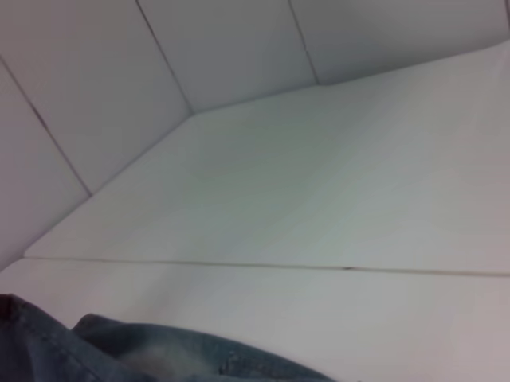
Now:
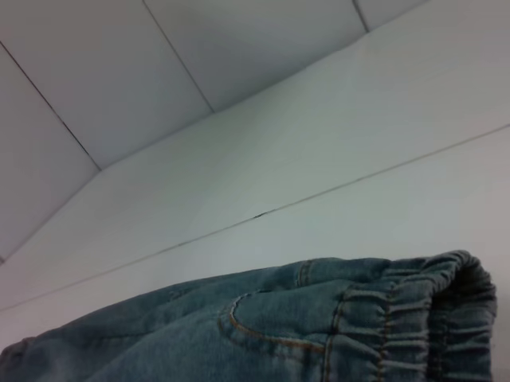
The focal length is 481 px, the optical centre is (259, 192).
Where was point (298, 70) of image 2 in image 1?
[420, 62]
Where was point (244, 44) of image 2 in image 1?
[367, 23]
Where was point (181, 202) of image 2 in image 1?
[268, 202]
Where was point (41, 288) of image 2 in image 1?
[123, 248]
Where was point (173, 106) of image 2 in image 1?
[276, 69]
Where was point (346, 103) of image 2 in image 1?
[469, 140]
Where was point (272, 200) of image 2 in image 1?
[365, 252]
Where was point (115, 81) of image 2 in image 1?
[223, 32]
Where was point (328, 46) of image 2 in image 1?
[462, 44]
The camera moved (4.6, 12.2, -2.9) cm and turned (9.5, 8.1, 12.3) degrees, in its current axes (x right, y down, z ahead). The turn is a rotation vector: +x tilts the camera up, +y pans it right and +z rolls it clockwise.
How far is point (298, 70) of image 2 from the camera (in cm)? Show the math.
Same point in image 1: (420, 62)
Lens distortion: small
Corrected for the turn = (420, 62) rotated by (-9.5, -8.1, -12.3) degrees = (323, 125)
Disparity in y = 125 − 70 = 55 px
Pixels from centre = 125 − 192 = -67 px
Depth = (focal length × move down − pixels from centre × move ahead) / disparity = (481 × 12.2 − (-67) × (-2.9)) / 55 = (5868.2 − 194.3) / 55 = 5673.9 / 55 = 103.2 cm
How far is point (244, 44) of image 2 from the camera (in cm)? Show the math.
Same point in image 1: (367, 23)
Lens distortion: small
Corrected for the turn = (367, 23) rotated by (-9.5, -8.1, -12.3) degrees = (267, 99)
Disparity in y = 99 − 44 = 55 px
Pixels from centre = 99 − 192 = -93 px
Depth = (focal length × move down − pixels from centre × move ahead) / disparity = (481 × 12.2 − (-93) × (-2.9)) / 55 = (5868.2 − 269.7) / 55 = 5598.5 / 55 = 101.8 cm
